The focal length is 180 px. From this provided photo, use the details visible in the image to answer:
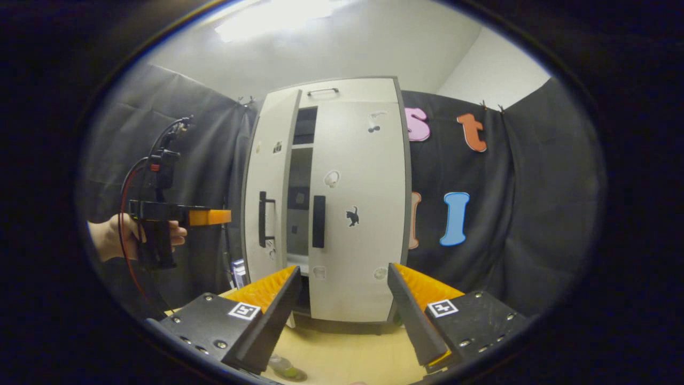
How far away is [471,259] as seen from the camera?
2.334 ft

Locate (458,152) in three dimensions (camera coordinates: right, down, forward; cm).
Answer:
(61.3, -26.4, 73.4)

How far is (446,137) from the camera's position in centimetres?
74.7

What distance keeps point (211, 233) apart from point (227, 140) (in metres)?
0.603

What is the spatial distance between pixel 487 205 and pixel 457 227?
0.788 ft

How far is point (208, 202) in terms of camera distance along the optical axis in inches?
27.14

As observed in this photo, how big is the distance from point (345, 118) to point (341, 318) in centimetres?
70.8

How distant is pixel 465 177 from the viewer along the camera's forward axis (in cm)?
72.8

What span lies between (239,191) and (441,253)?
111.9cm

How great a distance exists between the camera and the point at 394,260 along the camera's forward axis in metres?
0.415

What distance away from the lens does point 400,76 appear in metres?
1.559

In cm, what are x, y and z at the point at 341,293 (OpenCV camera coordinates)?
(-0.3, 31.8, 42.5)

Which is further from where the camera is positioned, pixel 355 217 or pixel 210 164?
pixel 210 164

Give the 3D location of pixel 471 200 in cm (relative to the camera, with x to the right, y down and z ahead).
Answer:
(67.7, 2.2, 72.3)

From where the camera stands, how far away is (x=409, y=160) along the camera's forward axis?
1.417ft

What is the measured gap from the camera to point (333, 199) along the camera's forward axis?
451 mm

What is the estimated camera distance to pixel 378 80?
476 millimetres

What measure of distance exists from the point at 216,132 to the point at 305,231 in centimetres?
79.2

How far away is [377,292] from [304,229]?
496 mm

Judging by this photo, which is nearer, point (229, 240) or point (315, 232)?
point (315, 232)

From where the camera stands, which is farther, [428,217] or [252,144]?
[428,217]
